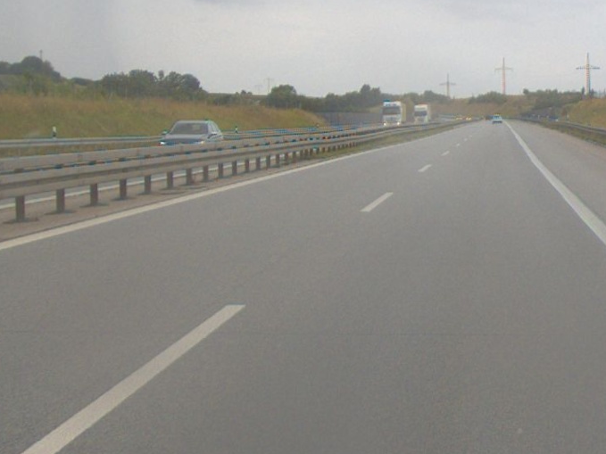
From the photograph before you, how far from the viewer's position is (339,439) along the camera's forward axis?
710 centimetres

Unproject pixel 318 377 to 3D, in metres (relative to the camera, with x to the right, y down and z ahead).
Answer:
(0.10, 0.84, 8.66)

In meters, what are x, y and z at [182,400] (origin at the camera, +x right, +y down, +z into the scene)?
(-0.63, 0.89, 8.07)

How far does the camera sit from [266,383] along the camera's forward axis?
8603mm

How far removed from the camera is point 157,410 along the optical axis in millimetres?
7734

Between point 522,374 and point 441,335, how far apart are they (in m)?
1.65

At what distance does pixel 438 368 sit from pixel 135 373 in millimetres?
1812

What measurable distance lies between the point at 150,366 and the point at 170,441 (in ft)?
7.34

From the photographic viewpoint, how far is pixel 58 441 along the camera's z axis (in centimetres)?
712

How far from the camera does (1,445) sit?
7070mm

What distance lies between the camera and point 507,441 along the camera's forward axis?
22.5 feet

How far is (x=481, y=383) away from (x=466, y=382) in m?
0.09

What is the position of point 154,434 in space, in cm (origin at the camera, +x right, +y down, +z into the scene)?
(-69, 95, 720)

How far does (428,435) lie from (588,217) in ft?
51.6

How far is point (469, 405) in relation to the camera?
7777 millimetres

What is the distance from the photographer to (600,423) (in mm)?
7295

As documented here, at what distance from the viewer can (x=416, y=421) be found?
7.36 metres

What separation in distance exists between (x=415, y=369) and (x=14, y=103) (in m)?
69.5
